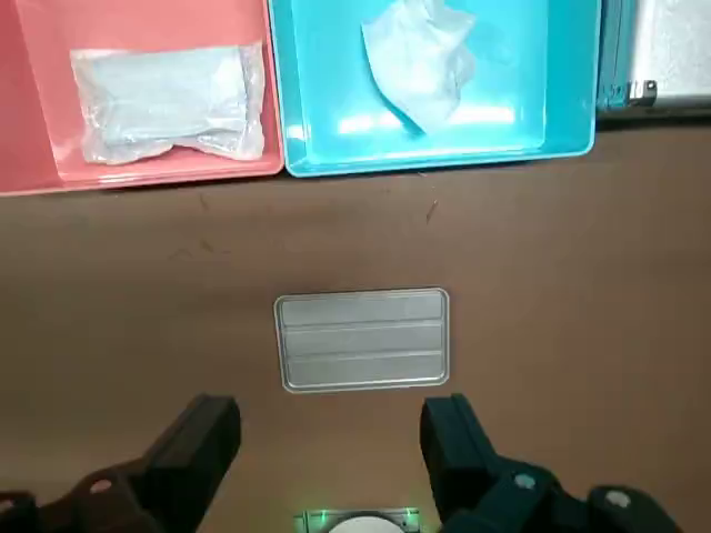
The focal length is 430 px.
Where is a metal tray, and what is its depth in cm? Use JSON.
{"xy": [381, 339], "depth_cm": 60.0}
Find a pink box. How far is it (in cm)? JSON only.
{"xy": [40, 111], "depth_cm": 52.8}
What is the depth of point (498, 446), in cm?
64.5
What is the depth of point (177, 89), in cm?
49.7
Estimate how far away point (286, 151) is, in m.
0.45
